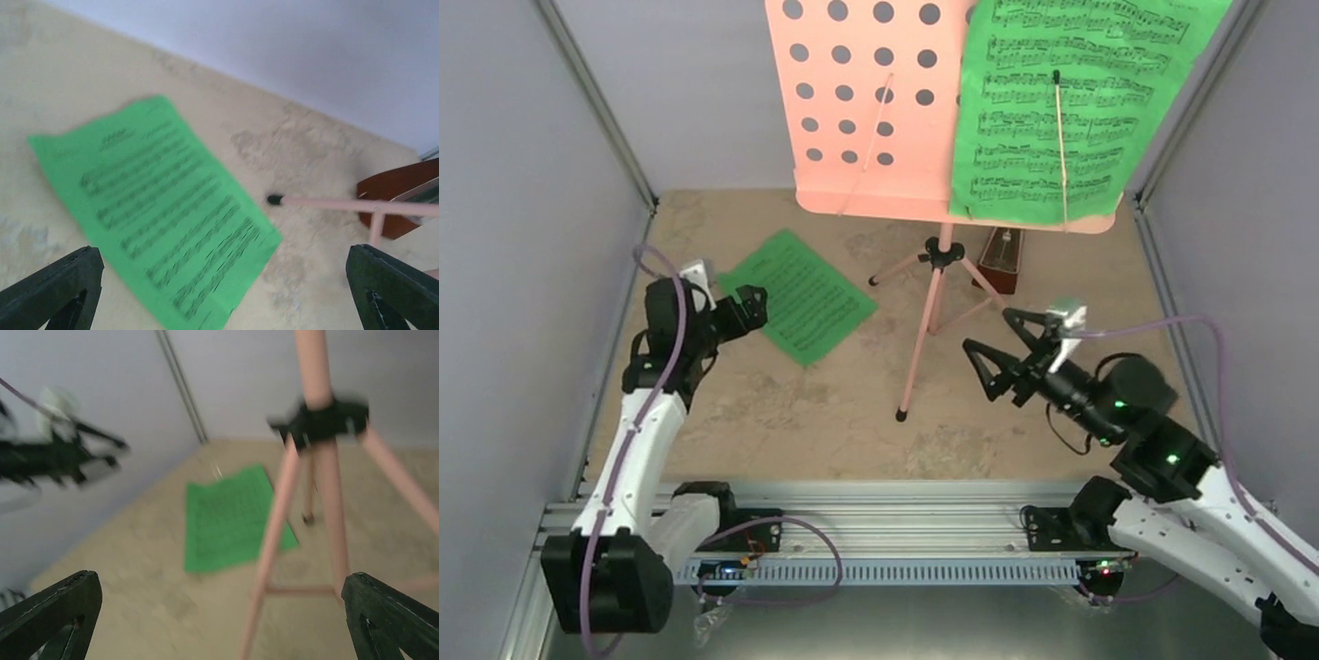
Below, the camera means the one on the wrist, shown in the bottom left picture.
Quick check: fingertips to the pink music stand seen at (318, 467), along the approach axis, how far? Something like 5.8 in.
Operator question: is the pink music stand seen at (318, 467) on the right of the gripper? yep
